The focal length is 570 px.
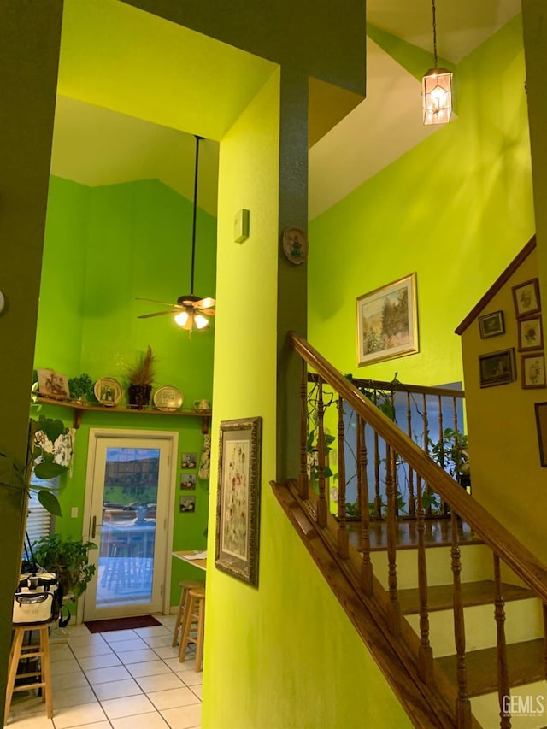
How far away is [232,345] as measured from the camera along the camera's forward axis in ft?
11.5

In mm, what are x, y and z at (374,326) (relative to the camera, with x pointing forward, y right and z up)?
(6594, 1175, 436)

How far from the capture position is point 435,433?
19.6 feet

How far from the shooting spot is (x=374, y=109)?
237 inches

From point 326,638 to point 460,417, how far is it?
143 inches

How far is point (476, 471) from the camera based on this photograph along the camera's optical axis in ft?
11.4

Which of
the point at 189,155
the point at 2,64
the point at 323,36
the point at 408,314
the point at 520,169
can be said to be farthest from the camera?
the point at 189,155

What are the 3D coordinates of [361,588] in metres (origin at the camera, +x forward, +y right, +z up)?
(2.30, 0.35, -0.91)

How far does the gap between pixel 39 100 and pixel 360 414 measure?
186 centimetres

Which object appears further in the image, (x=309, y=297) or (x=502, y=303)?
(x=309, y=297)

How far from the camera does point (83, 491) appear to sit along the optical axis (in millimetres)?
6969

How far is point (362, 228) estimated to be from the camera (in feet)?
22.9

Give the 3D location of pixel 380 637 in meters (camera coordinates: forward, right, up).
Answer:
(2.12, 0.40, -1.02)

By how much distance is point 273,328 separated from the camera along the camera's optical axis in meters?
3.04

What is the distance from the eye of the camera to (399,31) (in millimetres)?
5453

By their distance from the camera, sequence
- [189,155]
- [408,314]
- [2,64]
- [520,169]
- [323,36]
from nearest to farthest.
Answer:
[2,64]
[323,36]
[520,169]
[408,314]
[189,155]

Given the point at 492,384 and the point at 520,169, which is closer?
the point at 492,384

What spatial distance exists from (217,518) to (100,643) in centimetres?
360

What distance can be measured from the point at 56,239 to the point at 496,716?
666 centimetres

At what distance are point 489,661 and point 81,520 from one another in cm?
559

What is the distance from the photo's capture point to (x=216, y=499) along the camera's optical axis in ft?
11.5

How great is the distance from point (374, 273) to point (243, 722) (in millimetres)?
4944

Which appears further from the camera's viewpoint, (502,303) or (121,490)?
(121,490)
